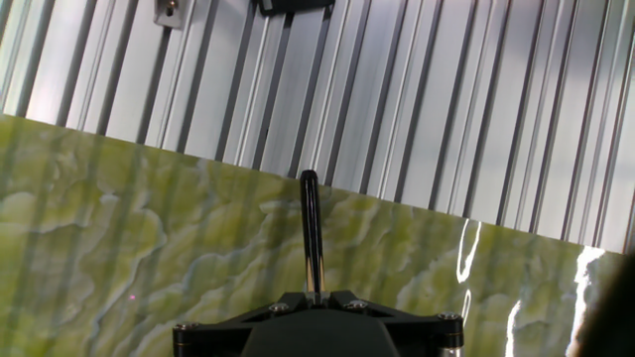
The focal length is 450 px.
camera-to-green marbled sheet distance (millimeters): 460
